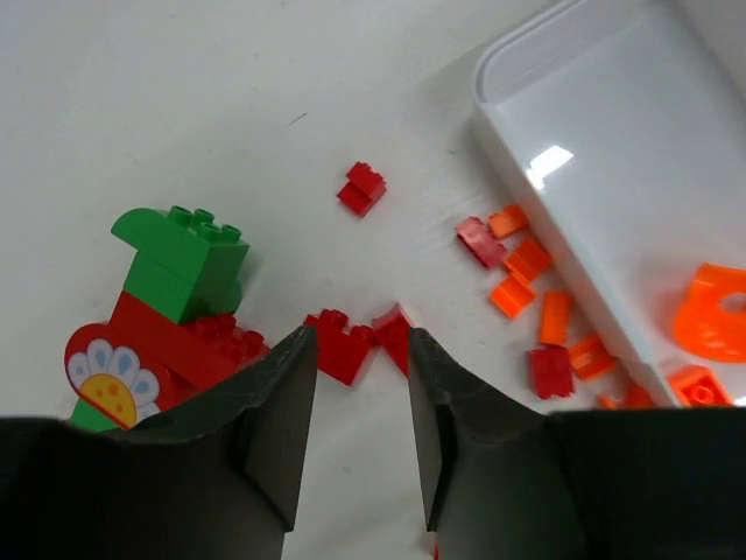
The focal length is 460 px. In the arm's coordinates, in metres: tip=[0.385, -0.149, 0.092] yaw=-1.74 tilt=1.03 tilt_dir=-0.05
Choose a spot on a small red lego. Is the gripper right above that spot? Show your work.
Small red lego: pixel (550, 370)
Where the gripper would land: (386, 338)
Error right in the picture ≈ 0.071 m
Error up in the picture ≈ -0.014 m
Picture right, in the arm's axes = (cos(yaw), sin(yaw)) = (cos(-1.74), sin(-1.74)) = (-0.168, -0.986)
Picture up, in the arm's axes = (-sin(yaw), cos(yaw)) = (0.986, -0.168)
Move = error right * picture right + error up * picture up = 0.071 * (-0.168, -0.986) + (-0.014) * (0.986, -0.168) = (-0.026, -0.068) m
New position = tip + move = (0.385, -0.149) + (-0.026, -0.068) = (0.359, -0.217) m
Distance to move = sqrt((-0.026)^2 + (-0.068)^2) = 0.073 m
Lined up (within 0.02 m)? 0.073 >= 0.02, so no
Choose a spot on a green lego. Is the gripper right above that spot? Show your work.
Green lego: pixel (205, 253)
Where the gripper would land: (386, 338)
Error right in the picture ≈ -0.069 m
Error up in the picture ≈ 0.034 m
Picture right, in the arm's axes = (cos(yaw), sin(yaw)) = (cos(-1.74), sin(-1.74)) = (-0.168, -0.986)
Picture up, in the arm's axes = (-sin(yaw), cos(yaw)) = (0.986, -0.168)
Move = error right * picture right + error up * picture up = -0.069 * (-0.168, -0.986) + 0.034 * (0.986, -0.168) = (0.045, 0.062) m
New position = tip + move = (0.385, -0.149) + (0.045, 0.062) = (0.430, -0.087) m
Distance to move = sqrt(0.045^2 + 0.062^2) = 0.077 m
Lined up (within 0.02 m)? 0.077 >= 0.02, so no
